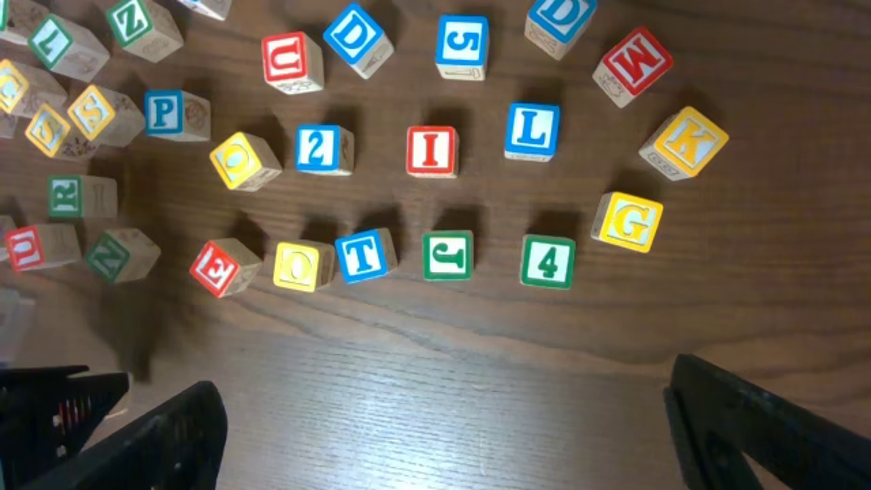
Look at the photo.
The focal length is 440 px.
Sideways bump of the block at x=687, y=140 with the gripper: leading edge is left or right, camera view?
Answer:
Right
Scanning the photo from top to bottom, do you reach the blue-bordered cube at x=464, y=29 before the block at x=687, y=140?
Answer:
Yes
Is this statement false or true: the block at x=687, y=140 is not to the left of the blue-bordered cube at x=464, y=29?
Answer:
True
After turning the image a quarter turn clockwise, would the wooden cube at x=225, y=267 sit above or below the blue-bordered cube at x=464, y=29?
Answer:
Above
